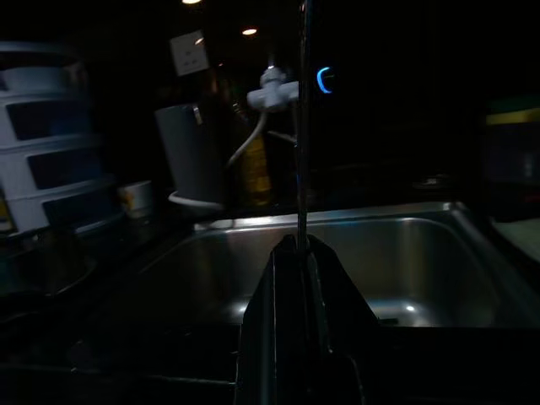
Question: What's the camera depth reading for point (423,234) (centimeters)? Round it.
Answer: 55

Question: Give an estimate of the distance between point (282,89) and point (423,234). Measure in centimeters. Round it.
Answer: 32

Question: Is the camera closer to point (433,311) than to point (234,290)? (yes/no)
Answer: yes

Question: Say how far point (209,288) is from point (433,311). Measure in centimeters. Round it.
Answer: 41

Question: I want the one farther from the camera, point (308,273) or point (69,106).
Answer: point (69,106)

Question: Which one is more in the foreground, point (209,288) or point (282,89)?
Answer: point (282,89)

